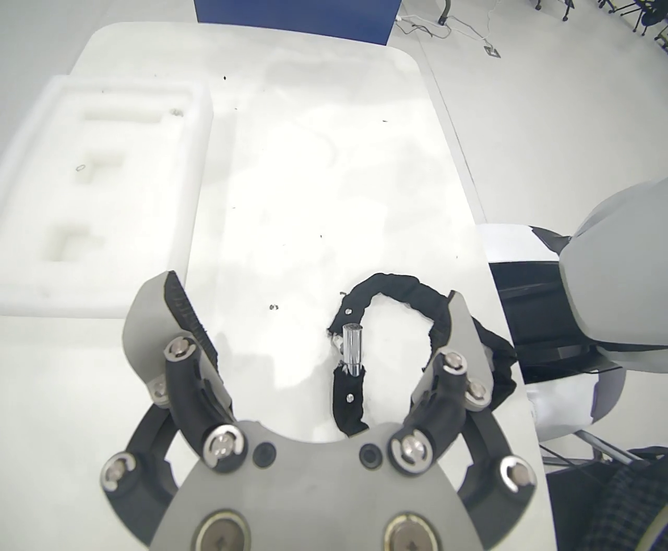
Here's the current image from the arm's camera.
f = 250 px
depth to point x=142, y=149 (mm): 272
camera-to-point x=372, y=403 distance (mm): 249
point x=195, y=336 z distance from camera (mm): 93
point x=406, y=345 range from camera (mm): 276
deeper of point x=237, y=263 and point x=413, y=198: point x=413, y=198
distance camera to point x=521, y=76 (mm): 1745
